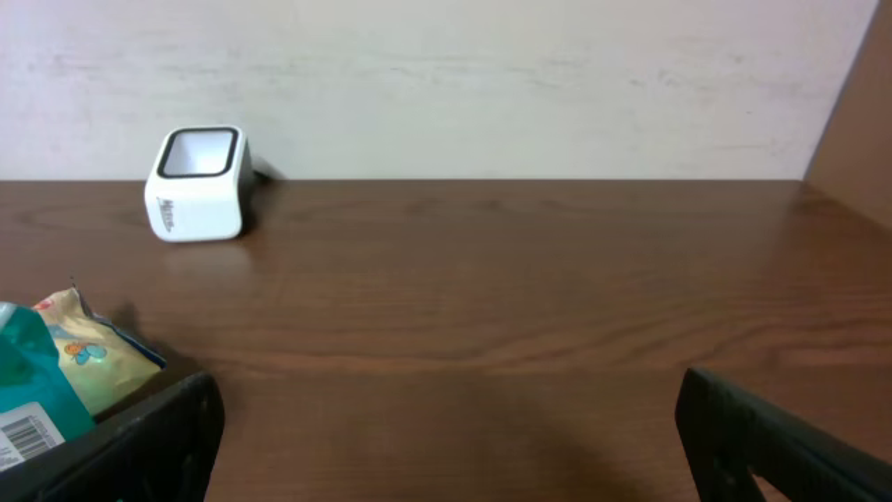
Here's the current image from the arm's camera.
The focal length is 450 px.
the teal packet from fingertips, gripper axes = Left by 164 millimetres / down by 69 millimetres / forward by 66 millimetres
